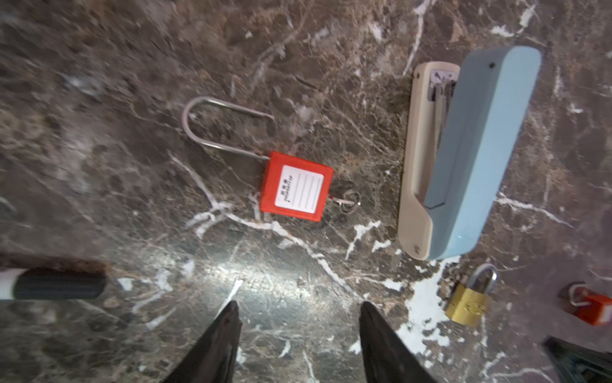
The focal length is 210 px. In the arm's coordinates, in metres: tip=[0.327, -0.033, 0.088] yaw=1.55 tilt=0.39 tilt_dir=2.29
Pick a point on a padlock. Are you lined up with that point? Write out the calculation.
Padlock: at (466, 309)
Going straight down, the gripper lands at: (265, 238)
Gap right in the image ≈ 0.219 m
Gap up in the image ≈ -0.099 m
Image right, in the arm's axes = (cos(yaw), sin(yaw)) = (cos(1.55), sin(1.55)) = (0.021, 1.000)
Image up, in the arm's axes = (-sin(yaw), cos(yaw)) = (-1.000, 0.021)
Move = gap right × image right + gap up × image up = 0.219 × (0.021, 1.000) + (-0.099) × (-1.000, 0.021) = (0.104, 0.217) m
Target = tip + move = (0.327, -0.033) + (0.104, 0.217) = (0.431, 0.184) m
Length of the move = √(0.104² + 0.217²) = 0.241 m
Lined up (within 0.02 m)? 0.241 ≥ 0.02, so no
